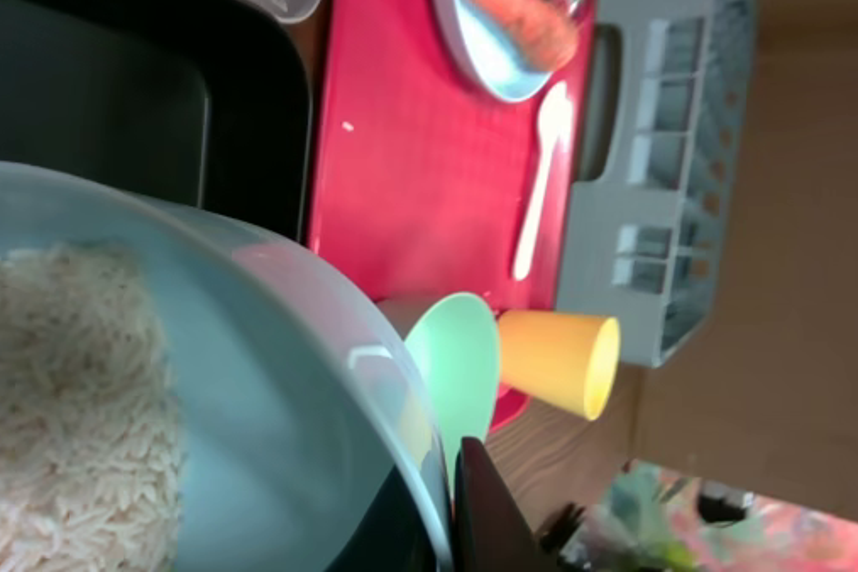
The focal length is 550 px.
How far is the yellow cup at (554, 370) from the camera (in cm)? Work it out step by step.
True size ~ 6.4 cm
Opposite edges: (552, 403), (560, 314)
Size in pixels = sqrt((560 - 552)**2 + (403 - 314)**2) = 89 px
Distance from the camera = focal length * true size / size in pixels = 550 * 6.4 / 89 = 39.6 cm
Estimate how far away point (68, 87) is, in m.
0.15
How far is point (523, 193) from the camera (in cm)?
42.9
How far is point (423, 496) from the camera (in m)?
0.07
